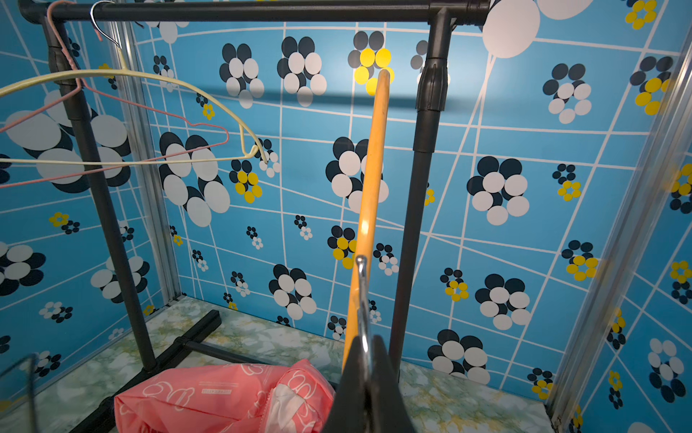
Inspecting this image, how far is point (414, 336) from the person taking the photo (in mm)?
678

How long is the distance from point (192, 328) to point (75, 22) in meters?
0.757

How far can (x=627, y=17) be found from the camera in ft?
1.294

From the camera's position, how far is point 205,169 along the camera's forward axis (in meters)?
0.716

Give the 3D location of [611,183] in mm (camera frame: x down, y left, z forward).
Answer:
(-51, -482, 460)

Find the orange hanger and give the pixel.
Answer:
[370, 188]

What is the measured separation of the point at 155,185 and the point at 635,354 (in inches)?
48.87

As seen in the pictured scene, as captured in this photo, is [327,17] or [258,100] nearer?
[327,17]

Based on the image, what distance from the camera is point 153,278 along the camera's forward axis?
0.823 metres

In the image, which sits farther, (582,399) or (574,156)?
(582,399)

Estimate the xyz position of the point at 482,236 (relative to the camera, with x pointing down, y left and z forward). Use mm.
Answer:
(53, -280, 553)

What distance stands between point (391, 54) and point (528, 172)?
1.190ft

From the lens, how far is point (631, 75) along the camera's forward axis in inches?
16.24

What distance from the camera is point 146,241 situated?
790 millimetres

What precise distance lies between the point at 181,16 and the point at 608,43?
0.668 meters

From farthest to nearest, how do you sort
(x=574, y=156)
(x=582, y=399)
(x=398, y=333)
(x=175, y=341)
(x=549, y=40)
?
(x=175, y=341) → (x=582, y=399) → (x=574, y=156) → (x=549, y=40) → (x=398, y=333)

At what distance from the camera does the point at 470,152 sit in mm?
513

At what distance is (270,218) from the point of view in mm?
702
